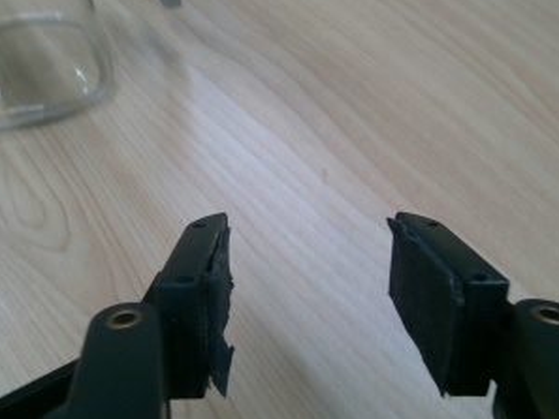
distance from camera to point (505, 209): 18.7 centimetres
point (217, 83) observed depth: 20.3 centimetres
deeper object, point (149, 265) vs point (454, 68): point (454, 68)
